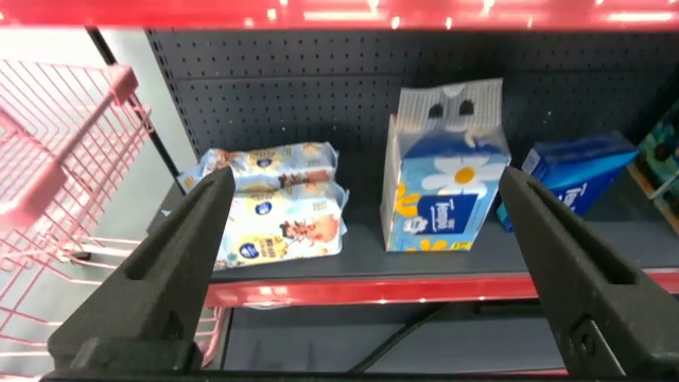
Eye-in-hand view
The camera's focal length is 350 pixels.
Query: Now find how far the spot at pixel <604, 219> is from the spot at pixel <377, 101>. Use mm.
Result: Close to 443 mm.
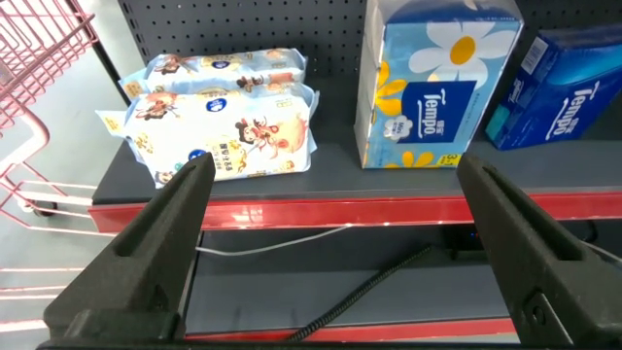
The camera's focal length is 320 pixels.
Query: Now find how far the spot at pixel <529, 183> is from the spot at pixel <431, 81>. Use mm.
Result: Close to 215 mm.
